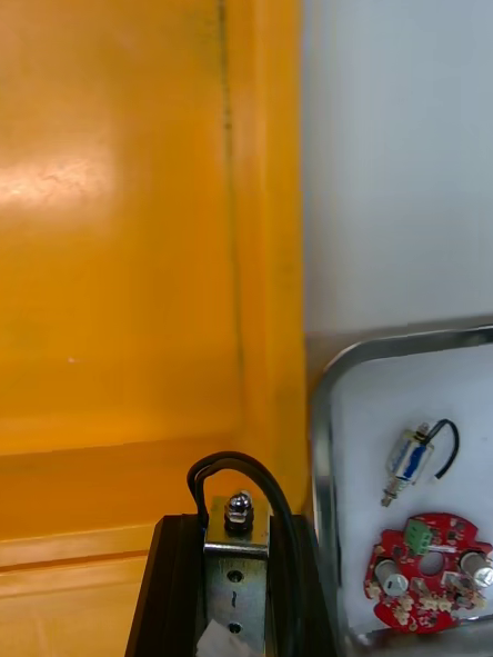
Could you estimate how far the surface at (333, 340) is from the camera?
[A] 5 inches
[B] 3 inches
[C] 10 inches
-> C
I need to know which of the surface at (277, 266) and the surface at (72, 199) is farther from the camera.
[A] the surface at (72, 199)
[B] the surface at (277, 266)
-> A
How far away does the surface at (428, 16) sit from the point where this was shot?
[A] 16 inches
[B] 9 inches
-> B
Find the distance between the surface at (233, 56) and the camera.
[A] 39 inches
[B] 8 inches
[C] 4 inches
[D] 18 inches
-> B
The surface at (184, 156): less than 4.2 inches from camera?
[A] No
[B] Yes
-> A
